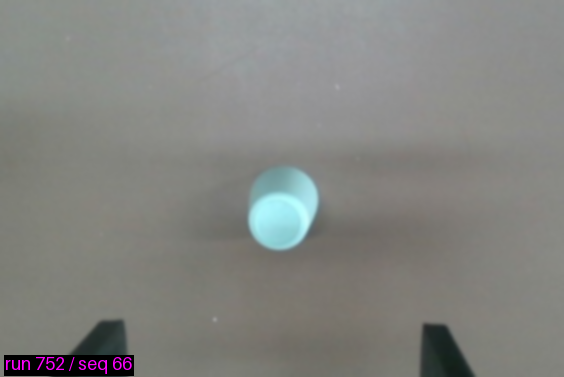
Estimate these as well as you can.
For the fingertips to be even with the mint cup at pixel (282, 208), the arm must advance 29.6 cm.
